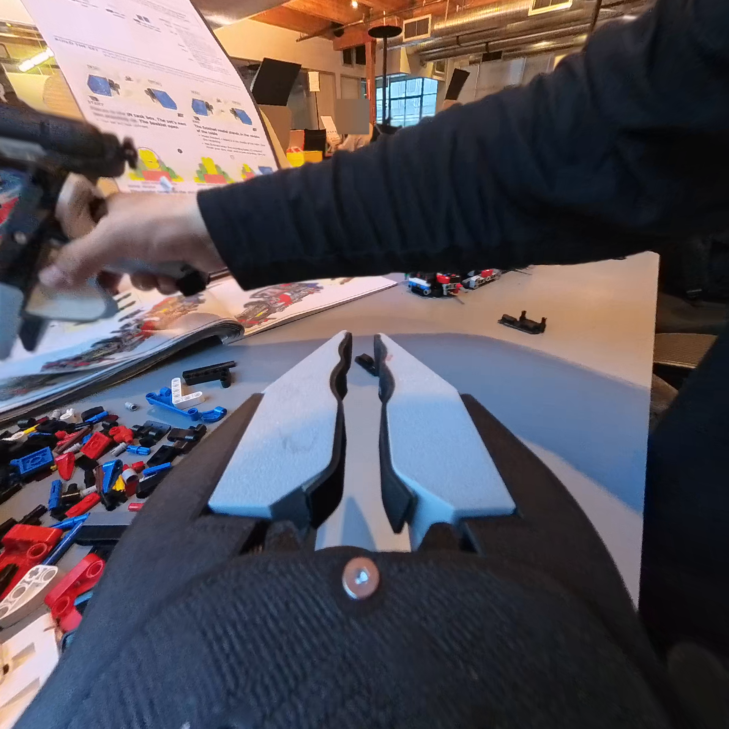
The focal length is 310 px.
What depth does the camera see point (48, 311) at?
around 238 millimeters
What distance is point (722, 382) from the camera at?
around 184 millimeters
distance from camera to point (374, 295)?
around 447 millimeters
please estimate depth for point (264, 412)
around 88 millimeters
Estimate, in the real 3D scene, the distance from point (374, 295) to point (705, 154).
around 325 millimeters
Depth check: which is nearer the camera, point (144, 410) or point (705, 154)?
point (705, 154)
What's the distance from my viewpoint to point (553, 411)?
around 250 millimeters
